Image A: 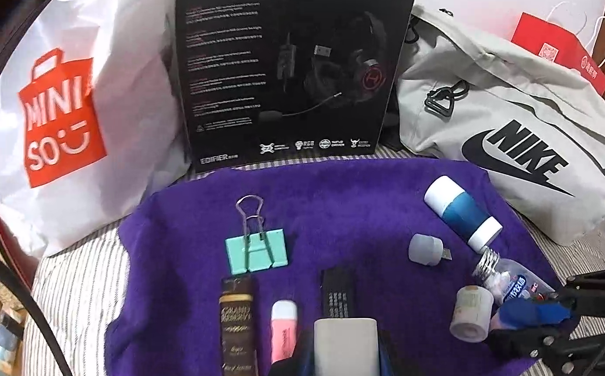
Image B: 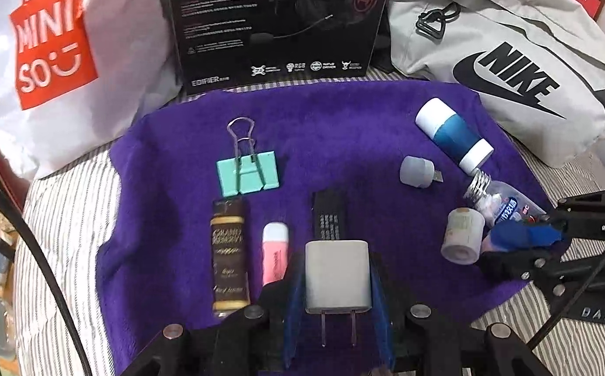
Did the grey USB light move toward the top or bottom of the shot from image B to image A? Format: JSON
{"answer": "bottom"}

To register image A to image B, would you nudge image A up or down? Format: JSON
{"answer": "up"}

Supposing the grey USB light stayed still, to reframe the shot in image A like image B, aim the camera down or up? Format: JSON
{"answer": "down"}

